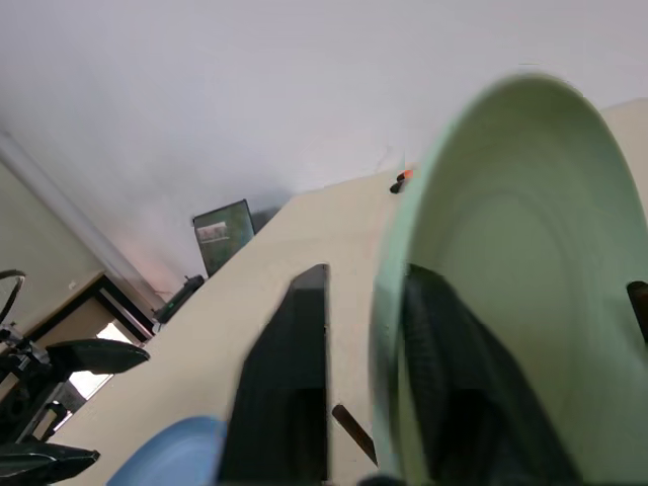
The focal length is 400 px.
> Please tell me the depth of the spot at (331, 179) as seen from the camera.
83.3 cm
> Tell me whether the spot at (578, 222) is closer to the camera than the spot at (418, 204). (Y/N)
N
> What is the depth value of the spot at (269, 205)?
102.0 cm
> Which is closest to the camera between the spot at (398, 147) and the spot at (216, 256)?
the spot at (398, 147)
> Distance, the spot at (269, 205) to the spot at (578, 222)?
88.6 cm
> What distance separates the spot at (46, 384) from the camera?
27.1 cm
